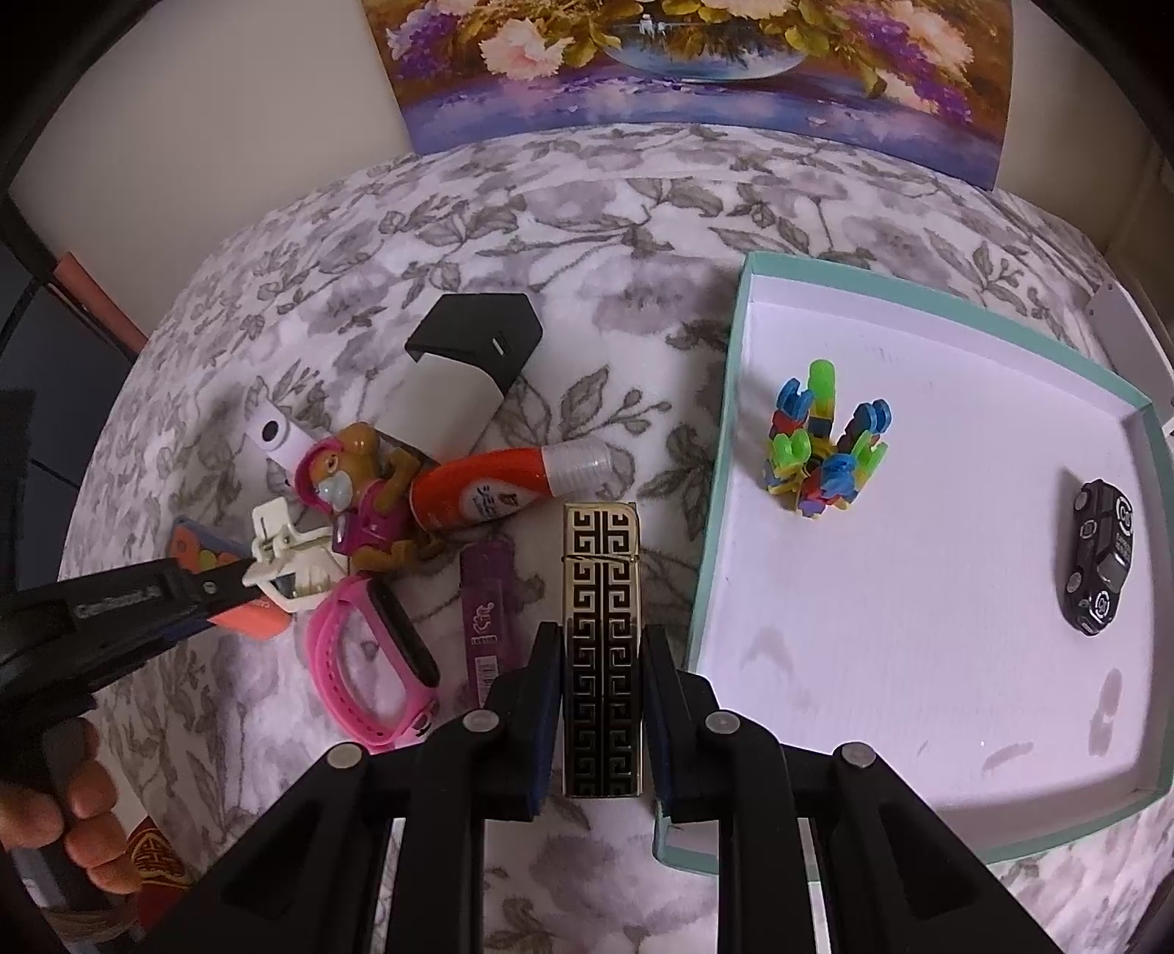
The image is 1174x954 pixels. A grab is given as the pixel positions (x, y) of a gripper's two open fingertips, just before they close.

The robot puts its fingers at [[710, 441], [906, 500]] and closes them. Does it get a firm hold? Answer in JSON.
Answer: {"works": false, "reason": "blocked"}

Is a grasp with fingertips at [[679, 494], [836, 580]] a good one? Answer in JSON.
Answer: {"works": false, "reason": "slips"}

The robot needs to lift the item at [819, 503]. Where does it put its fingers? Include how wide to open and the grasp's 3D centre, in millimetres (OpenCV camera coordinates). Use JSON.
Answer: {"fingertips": [[740, 418], [883, 506]], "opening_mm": 60, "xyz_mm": [76, -19, 143]}

